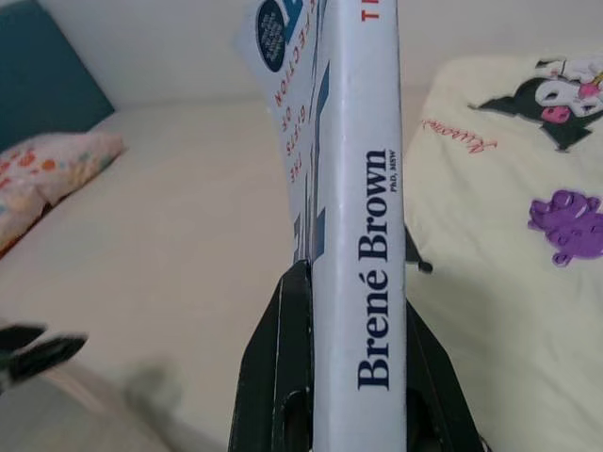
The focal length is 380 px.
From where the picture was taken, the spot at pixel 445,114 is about 71 centimeters away.
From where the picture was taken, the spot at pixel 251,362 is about 7 centimeters away.
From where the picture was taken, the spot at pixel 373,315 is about 6 centimeters away.
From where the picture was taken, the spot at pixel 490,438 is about 32 centimeters away.
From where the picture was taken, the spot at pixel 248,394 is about 7 centimeters away.
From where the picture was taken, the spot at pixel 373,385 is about 6 centimeters away.
